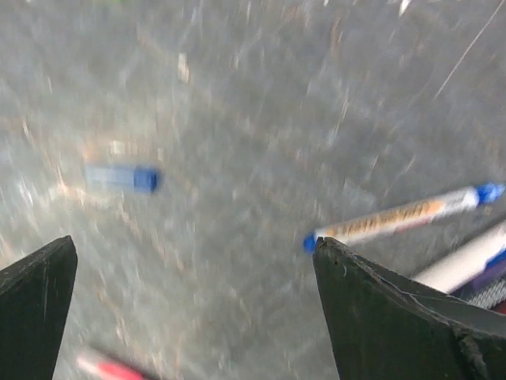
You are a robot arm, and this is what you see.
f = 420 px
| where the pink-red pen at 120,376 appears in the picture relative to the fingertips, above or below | below |
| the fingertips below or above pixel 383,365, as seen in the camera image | above |
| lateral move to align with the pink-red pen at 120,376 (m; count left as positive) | +0.044 |
